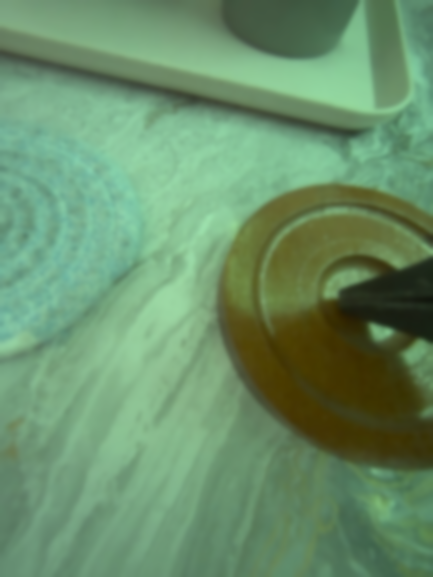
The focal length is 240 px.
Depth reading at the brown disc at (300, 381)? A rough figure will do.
8 cm
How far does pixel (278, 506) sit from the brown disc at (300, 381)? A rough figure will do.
4 cm
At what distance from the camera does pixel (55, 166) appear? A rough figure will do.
11 cm
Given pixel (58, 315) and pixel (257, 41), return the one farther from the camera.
pixel (257, 41)
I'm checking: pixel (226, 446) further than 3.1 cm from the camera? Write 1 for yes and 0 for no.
1
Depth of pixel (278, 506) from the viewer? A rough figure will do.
7 cm
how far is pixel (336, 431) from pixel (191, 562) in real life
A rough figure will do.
5 cm
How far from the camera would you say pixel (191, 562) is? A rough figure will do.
7 cm
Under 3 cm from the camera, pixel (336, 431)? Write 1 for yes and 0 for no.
0
